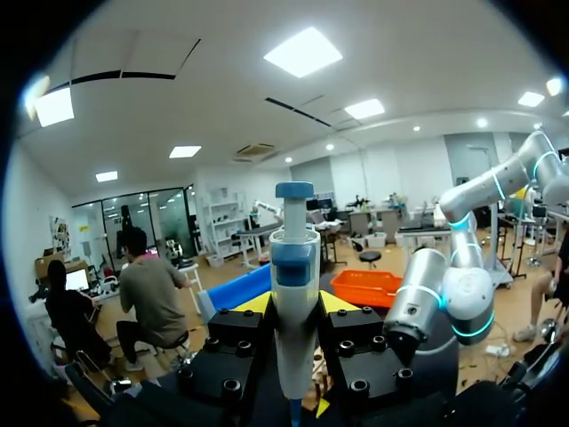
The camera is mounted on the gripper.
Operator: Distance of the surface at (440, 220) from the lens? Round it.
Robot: 5 ft or so.
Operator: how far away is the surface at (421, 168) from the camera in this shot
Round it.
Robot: I'd estimate 13 ft.
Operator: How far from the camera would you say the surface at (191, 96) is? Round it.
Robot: Looks like 5 ft.
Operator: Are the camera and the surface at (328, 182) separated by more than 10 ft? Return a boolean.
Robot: true
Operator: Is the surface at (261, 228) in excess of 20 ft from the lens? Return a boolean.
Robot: false
